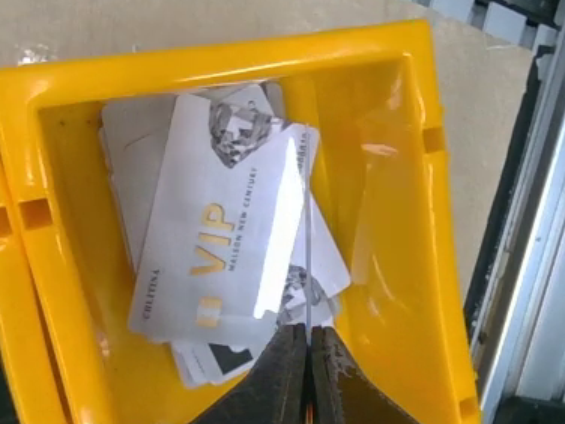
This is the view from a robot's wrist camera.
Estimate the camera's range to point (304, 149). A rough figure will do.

Approx. 24 cm.

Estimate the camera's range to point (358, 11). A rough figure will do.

Approx. 26 cm.

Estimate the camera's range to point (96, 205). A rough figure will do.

Approx. 23 cm.

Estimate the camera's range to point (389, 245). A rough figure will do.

Approx. 22 cm.

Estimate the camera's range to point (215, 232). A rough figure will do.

Approx. 23 cm.

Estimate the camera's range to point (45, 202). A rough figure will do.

Approx. 16 cm.

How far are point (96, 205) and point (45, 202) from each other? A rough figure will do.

Approx. 7 cm.

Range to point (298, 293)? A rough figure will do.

Approx. 25 cm.

